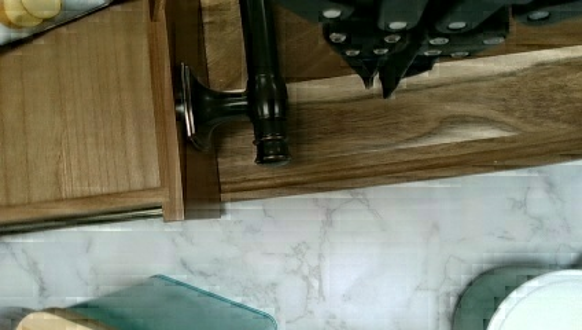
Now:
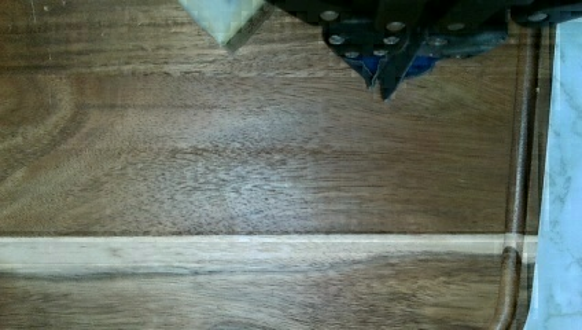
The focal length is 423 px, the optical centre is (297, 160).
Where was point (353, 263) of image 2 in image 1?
[524, 70]
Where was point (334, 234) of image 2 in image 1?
[508, 54]
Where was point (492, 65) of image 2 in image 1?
out of view
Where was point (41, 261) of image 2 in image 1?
[337, 91]
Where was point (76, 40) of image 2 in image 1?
out of view
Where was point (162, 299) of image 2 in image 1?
[410, 106]
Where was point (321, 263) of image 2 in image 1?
[504, 72]
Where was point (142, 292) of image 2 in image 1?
[397, 103]
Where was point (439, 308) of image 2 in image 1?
out of view
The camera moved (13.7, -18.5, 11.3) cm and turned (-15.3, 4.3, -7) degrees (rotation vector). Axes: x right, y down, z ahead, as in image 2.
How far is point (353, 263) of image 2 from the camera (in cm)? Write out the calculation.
Same point in image 1: (524, 70)
Lens distortion: small
Without the rotation = (524, 70) rotated by (15.3, -4.3, 7) degrees = (519, -22)
Disparity in y = -22 − 263 = -285 px
Pixels from centre = -22 − 160 = -182 px
Depth = (focal length × move down − pixels from centre × move ahead) ÷ disparity = (423 × (-18.5) − (-182) × 11.3) ÷ (-285) = (-7825.5 − (-2056.6)) ÷ (-285) = -5768.9 ÷ (-285) = 20.2 cm
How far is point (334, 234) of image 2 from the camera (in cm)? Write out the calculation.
Same point in image 1: (508, 54)
Lens distortion: small
Without the rotation = (508, 54) rotated by (15.3, -4.3, 7) degrees = (507, -43)
Disparity in y = -43 − 234 = -277 px
Pixels from centre = -43 − 160 = -203 px
Depth = (focal length × move down − pixels from centre × move ahead) ÷ disparity = (423 × (-18.5) − (-203) × 11.3) ÷ (-277) = (-7825.5 − (-2293.9)) ÷ (-277) = -5531.6 ÷ (-277) = 20.0 cm
